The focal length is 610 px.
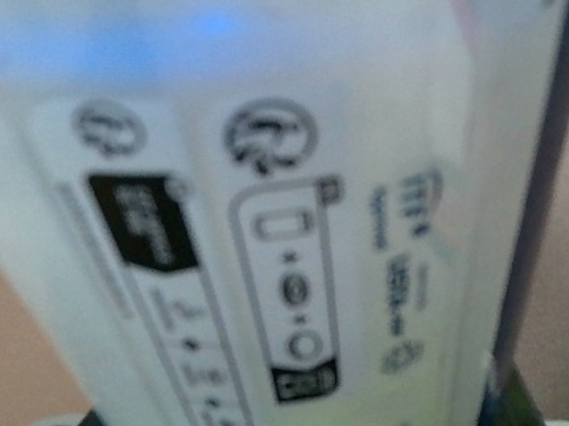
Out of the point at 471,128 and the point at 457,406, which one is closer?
the point at 471,128

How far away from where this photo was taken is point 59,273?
71 millimetres

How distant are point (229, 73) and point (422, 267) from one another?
0.031m

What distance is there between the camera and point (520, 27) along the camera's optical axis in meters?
0.058

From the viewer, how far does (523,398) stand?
0.128 m

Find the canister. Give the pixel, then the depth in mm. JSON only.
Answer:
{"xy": [280, 179], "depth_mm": 59}

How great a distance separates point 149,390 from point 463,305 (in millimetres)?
42

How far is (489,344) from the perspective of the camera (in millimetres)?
92

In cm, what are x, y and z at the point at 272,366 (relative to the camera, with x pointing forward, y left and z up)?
(7.4, 0.1, -1.8)

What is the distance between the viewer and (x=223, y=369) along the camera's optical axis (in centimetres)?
7.5

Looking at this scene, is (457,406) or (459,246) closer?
(459,246)

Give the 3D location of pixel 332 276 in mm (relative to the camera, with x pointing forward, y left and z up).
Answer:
(66, -5, -7)

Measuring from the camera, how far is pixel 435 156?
6.1cm

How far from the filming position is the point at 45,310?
7.9 centimetres

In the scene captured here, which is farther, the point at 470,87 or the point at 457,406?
the point at 457,406

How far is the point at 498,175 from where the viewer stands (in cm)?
7.0
